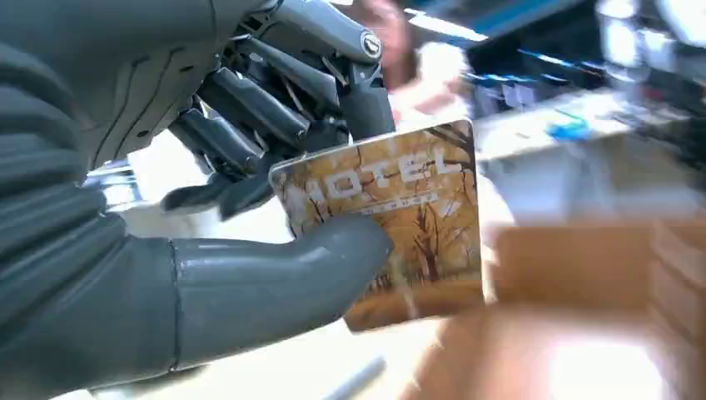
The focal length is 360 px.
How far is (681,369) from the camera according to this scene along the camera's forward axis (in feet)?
0.56

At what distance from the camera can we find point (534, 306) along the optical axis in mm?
223

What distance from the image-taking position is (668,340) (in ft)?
0.60

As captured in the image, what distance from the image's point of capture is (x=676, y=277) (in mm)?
175

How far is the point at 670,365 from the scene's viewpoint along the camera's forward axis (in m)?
0.17

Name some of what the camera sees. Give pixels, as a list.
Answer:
- hotel key card [391, 220]

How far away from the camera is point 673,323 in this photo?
0.18m
